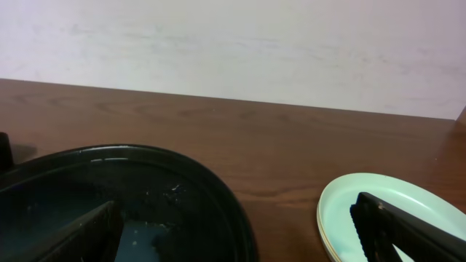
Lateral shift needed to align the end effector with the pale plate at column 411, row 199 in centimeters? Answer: Looks like 24.2 cm to the right.
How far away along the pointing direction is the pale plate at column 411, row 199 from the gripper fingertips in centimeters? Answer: 17.7 cm in the pointing direction.
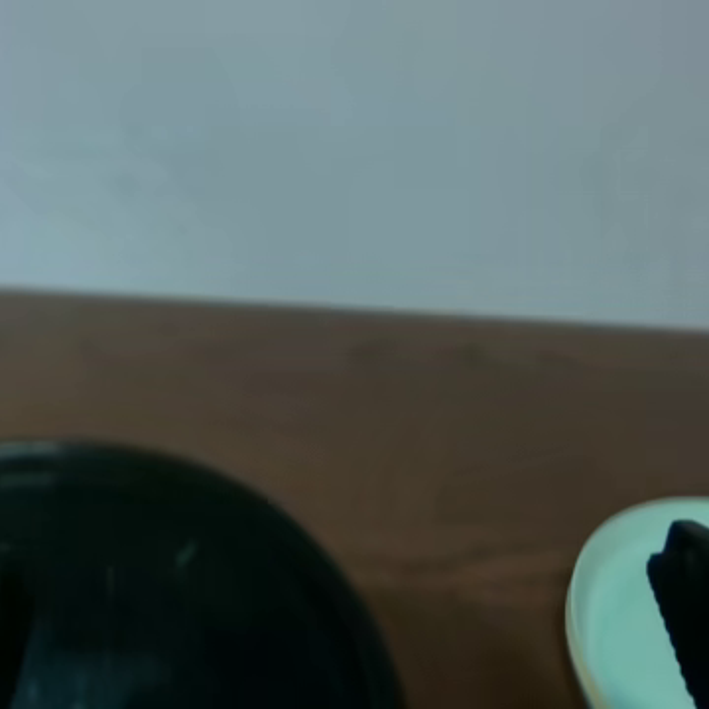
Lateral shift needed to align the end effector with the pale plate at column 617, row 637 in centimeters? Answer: Looks like 13.1 cm to the right.
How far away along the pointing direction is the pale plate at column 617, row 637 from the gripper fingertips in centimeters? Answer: 13.7 cm in the pointing direction.
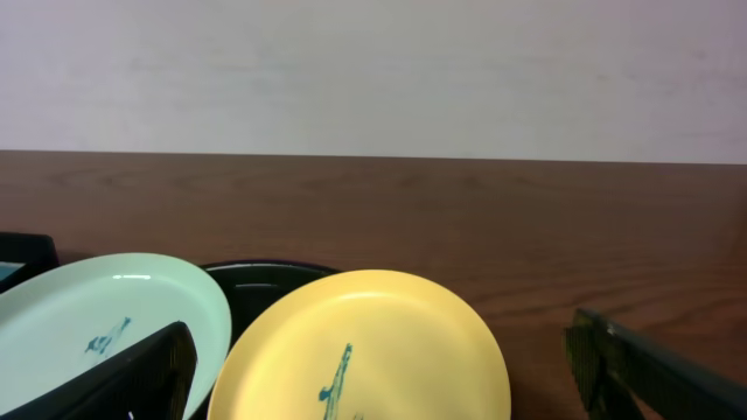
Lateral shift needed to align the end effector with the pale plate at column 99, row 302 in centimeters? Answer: Looks like 21.5 cm to the left.
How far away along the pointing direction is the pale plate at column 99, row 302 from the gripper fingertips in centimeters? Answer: 16.6 cm in the pointing direction.
